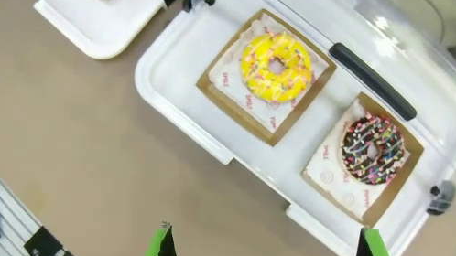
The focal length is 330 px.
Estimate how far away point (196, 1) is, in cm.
38.7
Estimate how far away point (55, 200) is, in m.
0.433
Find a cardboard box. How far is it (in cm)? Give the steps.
Location: (252, 124)
Edges: (227, 43), (306, 108)
Span in pixels = sqrt((306 - 227)^2 + (108 - 43)^2) = 102 px
Physical span: about 13.6 cm
Depth = focal length * physical span / span in pixels = 330 * 13.6 / 102 = 44.0 cm
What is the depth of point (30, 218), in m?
0.565
